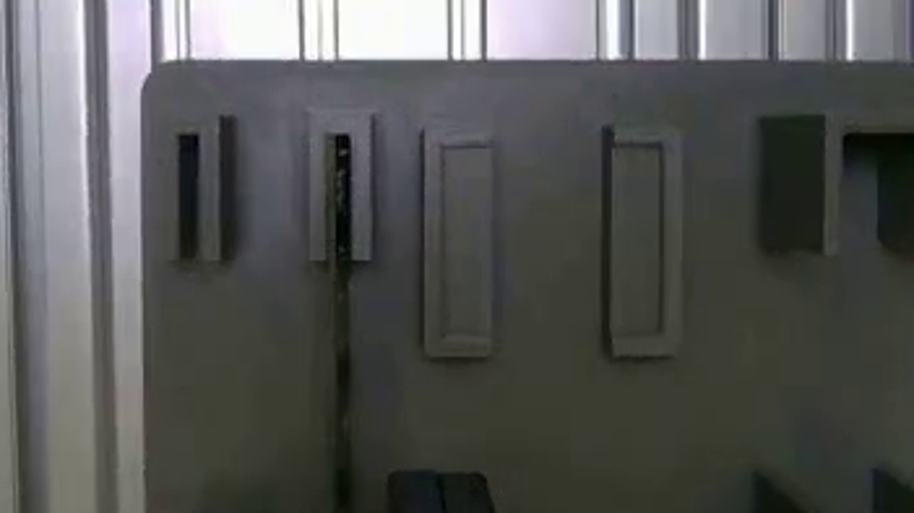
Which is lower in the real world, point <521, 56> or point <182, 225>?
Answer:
Point <521, 56>.
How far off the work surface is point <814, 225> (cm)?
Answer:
Approximately 4.1 centimeters.
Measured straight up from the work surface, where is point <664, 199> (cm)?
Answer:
Approximately 1.7 centimeters.
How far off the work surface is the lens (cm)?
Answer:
Approximately 27.5 centimeters.
